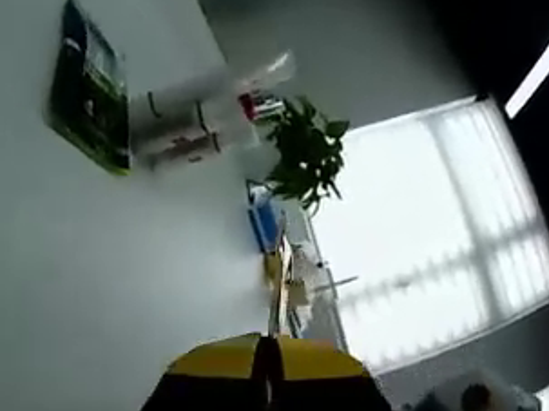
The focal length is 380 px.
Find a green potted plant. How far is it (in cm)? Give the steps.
Position in the image: (308, 140)
Edge pixels: (277, 151), (344, 160)
Span in pixels = sqrt((344 - 277)^2 + (160 - 151)^2) = 68 px
True span: about 23.6 cm
Distance from the camera = focal length * true span / span in pixels = 380 * 23.6 / 68 = 131.9 cm
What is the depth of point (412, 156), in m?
2.71
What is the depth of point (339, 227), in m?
2.62
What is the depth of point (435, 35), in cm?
294.3
